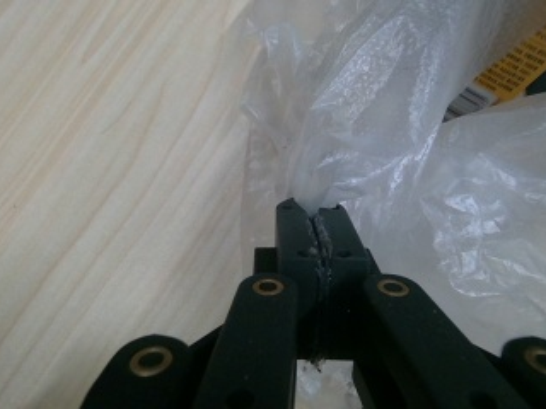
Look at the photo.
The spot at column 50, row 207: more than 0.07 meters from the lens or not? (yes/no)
Yes.

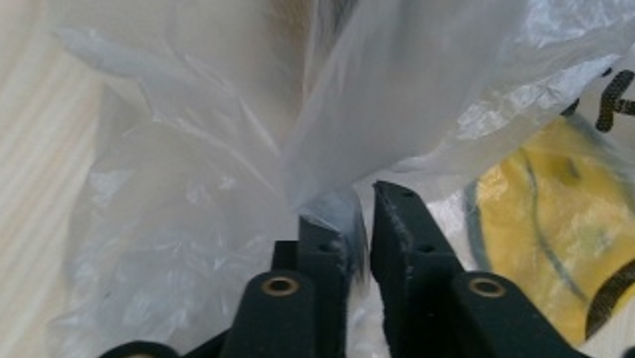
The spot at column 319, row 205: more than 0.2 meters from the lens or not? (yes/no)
No.

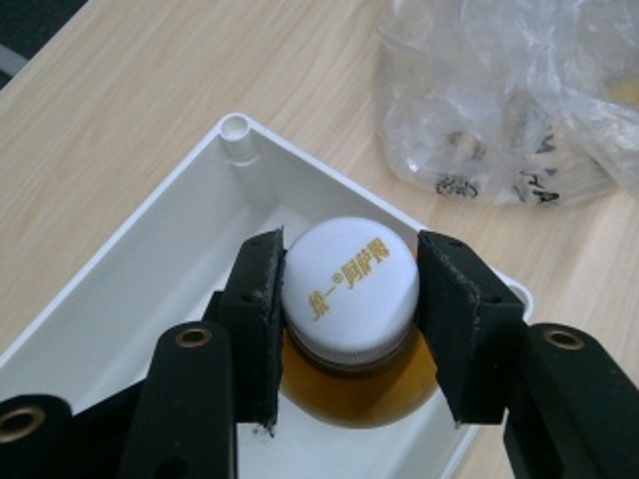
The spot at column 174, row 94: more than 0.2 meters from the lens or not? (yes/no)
Yes.

